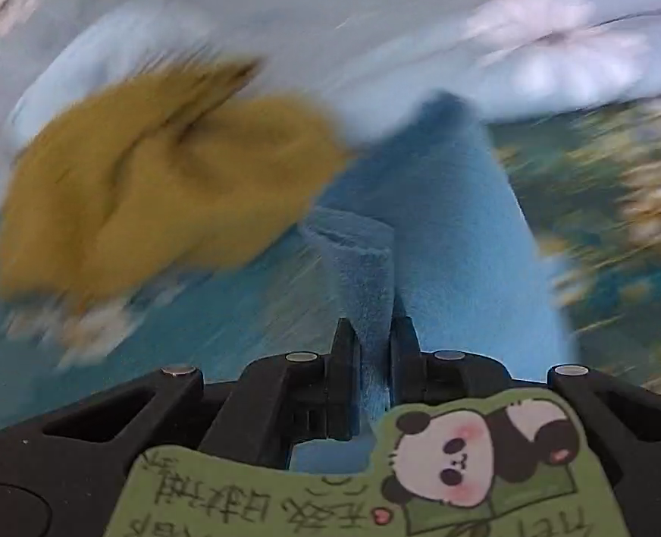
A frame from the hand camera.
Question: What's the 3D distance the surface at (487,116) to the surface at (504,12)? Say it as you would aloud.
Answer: Sixteen centimetres.

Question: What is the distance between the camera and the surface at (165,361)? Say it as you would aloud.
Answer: Forty centimetres.

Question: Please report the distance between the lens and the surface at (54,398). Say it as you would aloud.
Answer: Thirty-nine centimetres.

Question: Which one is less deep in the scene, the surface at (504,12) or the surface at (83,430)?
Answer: The surface at (83,430).

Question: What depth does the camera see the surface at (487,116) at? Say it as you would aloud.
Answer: Fifty-five centimetres.

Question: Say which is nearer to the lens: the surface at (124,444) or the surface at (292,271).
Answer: The surface at (124,444).

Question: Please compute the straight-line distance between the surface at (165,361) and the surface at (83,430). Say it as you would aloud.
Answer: Thirty-four centimetres.

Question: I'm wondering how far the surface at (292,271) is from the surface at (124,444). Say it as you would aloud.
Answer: Thirty-eight centimetres.

